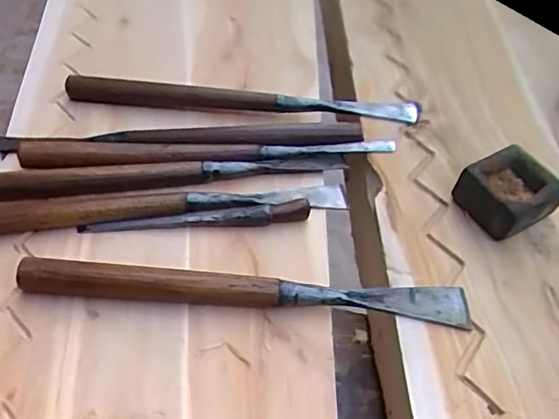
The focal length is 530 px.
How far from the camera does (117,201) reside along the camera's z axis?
325mm

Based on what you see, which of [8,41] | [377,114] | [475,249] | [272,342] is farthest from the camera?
[8,41]

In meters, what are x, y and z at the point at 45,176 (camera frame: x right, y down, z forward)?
(-0.152, -0.021, 0.337)

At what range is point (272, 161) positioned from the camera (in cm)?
36.7

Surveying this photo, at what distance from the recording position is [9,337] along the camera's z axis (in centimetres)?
28.2

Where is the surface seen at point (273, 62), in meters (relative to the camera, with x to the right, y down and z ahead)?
(-0.005, -0.129, 0.466)

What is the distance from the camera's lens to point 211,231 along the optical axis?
335 mm

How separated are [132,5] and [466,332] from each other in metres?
0.393

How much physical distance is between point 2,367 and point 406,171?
0.275m

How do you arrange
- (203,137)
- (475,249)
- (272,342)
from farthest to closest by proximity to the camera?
(203,137) → (475,249) → (272,342)

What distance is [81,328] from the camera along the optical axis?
11.31 inches

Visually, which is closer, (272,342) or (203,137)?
(272,342)

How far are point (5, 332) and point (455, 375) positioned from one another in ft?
0.799

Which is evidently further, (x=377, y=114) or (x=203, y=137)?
(x=377, y=114)

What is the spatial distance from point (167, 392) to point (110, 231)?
11.3 cm

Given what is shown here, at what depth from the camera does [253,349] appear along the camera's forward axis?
29.0cm

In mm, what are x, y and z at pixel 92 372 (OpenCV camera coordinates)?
(-98, 85, 273)

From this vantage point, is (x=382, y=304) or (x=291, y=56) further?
(x=291, y=56)

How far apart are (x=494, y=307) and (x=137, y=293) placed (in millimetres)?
204

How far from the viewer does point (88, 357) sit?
27.8 centimetres

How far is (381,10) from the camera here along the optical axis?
1.649 ft

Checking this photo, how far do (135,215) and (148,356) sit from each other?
92 mm

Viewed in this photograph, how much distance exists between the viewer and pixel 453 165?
37.1cm
